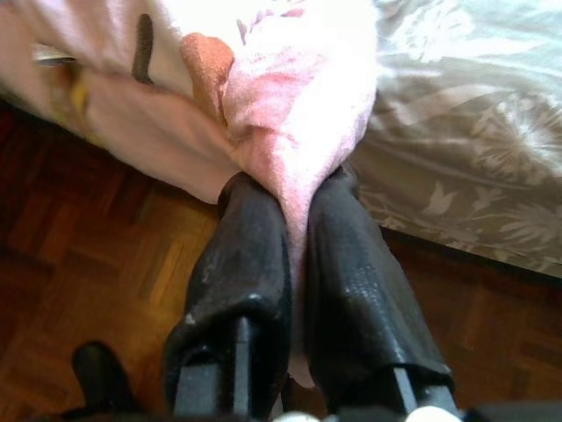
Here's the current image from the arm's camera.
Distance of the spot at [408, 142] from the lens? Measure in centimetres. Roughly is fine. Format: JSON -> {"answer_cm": 37}
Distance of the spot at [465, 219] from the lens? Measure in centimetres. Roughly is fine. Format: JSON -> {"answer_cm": 48}
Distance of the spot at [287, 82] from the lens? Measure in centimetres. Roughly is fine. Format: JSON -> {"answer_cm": 8}
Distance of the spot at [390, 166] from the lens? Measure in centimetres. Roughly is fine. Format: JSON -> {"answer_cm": 41}
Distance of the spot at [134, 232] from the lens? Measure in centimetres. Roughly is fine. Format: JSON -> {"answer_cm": 75}
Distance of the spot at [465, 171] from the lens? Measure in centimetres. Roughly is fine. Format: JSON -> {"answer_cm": 39}
